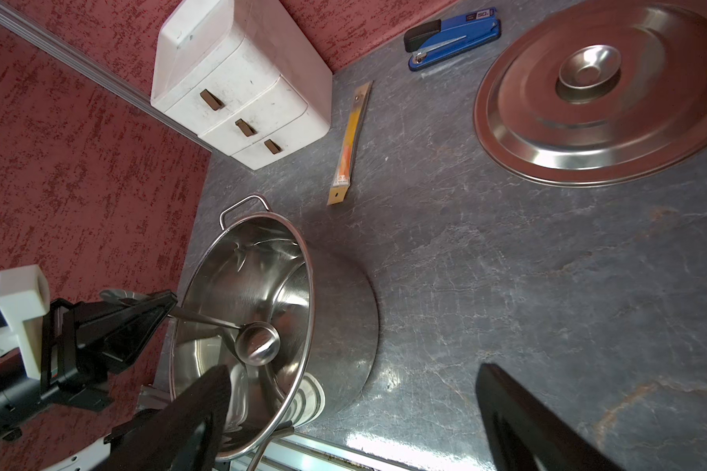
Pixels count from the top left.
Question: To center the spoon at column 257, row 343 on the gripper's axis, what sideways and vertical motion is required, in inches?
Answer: left: 6 in / down: 10 in

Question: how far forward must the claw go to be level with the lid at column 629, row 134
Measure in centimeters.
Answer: 25 cm

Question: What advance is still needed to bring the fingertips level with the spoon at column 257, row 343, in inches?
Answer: 10 in

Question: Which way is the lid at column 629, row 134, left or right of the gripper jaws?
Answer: right

